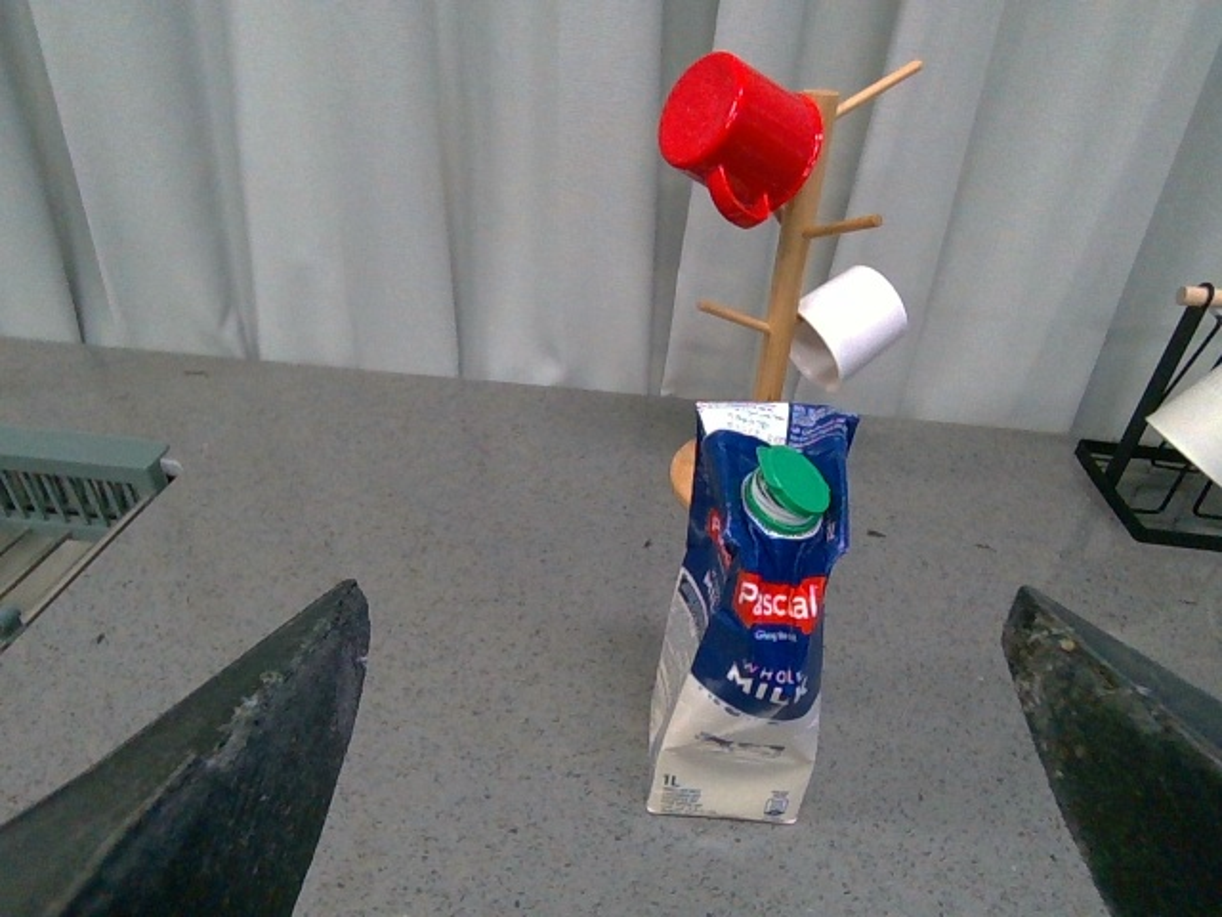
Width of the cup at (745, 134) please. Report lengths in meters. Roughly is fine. roughly 0.09 metres
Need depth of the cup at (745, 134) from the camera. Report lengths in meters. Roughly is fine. 0.41 metres.
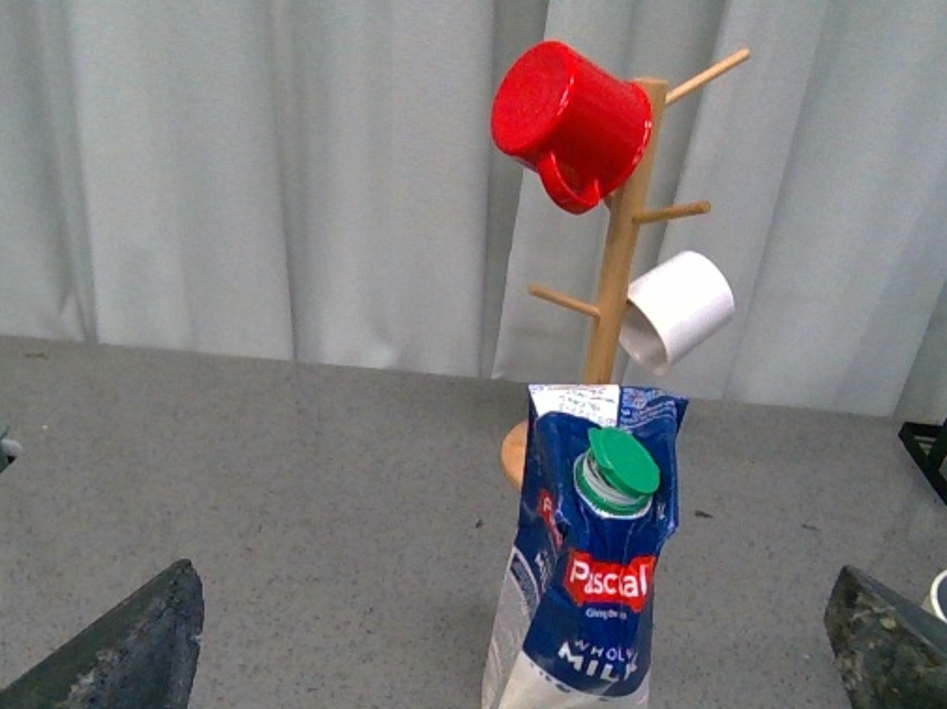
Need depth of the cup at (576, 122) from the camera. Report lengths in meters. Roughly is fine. 0.41 metres.
